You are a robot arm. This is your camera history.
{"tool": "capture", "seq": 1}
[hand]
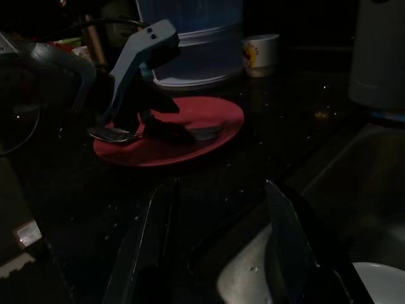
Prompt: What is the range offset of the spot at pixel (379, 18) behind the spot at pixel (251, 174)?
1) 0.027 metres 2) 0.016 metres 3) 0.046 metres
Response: 3

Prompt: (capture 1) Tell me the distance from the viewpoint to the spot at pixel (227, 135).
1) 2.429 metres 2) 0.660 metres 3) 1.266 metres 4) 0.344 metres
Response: 4

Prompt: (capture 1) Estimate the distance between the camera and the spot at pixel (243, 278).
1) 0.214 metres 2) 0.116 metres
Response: 1

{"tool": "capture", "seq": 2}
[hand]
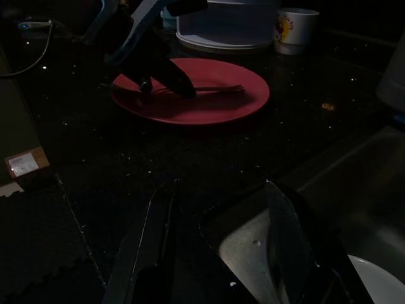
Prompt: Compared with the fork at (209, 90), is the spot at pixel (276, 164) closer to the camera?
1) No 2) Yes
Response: 2

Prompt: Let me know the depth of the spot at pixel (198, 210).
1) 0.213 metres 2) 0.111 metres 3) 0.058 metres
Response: 1

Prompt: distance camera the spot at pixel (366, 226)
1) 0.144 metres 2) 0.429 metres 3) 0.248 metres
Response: 2

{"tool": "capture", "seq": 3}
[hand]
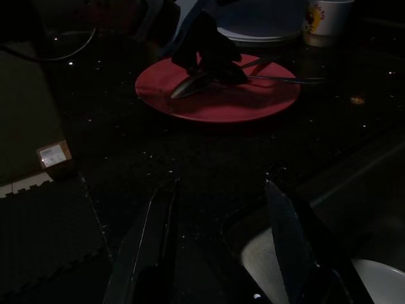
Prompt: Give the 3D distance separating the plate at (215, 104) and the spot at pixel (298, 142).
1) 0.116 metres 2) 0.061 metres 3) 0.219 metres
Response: 1

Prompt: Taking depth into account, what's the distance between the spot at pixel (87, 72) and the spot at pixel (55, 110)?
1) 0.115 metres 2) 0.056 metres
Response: 1

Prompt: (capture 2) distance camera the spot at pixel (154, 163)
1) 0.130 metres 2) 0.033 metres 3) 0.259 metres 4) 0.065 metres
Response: 3

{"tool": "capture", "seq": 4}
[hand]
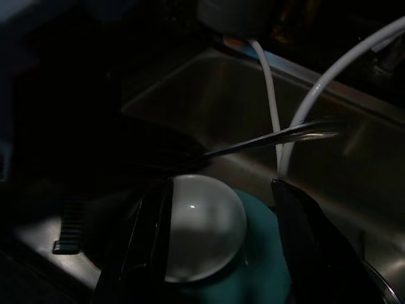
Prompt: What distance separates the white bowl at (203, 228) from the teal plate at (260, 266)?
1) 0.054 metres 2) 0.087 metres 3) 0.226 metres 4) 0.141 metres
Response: 2

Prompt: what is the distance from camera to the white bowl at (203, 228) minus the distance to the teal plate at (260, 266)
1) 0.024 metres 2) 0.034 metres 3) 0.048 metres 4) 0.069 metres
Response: 3

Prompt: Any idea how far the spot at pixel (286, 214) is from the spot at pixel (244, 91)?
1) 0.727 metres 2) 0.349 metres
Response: 2

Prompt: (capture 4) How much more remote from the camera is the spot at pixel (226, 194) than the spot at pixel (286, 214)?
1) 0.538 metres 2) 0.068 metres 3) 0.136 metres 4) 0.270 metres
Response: 4

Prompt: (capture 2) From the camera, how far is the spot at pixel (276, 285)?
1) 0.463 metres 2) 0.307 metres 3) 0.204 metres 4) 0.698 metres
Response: 3

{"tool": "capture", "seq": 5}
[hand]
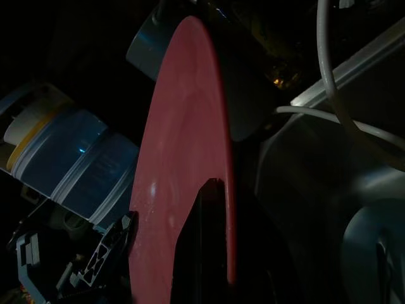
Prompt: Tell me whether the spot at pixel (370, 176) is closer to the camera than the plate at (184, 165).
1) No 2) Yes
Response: 1

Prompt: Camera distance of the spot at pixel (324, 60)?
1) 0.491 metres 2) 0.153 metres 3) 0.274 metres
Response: 3

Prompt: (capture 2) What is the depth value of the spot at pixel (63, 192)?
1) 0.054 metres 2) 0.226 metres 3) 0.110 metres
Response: 2

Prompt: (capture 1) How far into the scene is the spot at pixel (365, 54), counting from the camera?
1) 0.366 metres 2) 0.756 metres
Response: 1

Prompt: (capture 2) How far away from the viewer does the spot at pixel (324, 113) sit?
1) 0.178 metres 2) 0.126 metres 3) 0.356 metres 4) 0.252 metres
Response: 3

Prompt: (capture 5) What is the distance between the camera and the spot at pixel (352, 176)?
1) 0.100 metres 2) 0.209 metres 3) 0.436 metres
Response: 3

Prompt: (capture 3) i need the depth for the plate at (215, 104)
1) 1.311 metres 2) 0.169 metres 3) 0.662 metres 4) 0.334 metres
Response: 4

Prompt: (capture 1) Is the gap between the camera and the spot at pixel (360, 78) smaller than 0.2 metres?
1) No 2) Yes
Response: 1

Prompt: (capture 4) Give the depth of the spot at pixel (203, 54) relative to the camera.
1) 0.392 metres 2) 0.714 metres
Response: 1

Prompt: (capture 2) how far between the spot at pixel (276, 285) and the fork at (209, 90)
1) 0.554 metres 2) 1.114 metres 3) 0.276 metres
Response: 3

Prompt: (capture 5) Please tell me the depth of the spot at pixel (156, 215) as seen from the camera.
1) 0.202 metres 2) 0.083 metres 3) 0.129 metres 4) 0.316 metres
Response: 1

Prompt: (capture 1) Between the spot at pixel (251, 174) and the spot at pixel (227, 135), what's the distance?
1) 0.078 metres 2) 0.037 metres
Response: 1

